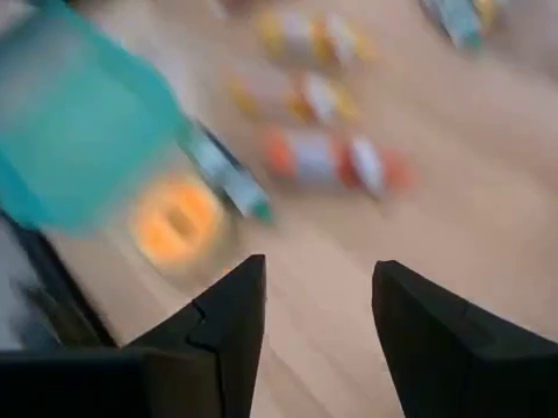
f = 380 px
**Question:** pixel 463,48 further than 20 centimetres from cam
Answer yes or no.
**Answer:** yes

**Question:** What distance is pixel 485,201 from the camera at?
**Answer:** About 29.9 centimetres from the camera.

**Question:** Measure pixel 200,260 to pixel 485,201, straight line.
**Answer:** Somewhere around 24.2 centimetres.

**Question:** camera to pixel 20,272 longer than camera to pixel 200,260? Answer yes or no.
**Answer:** yes

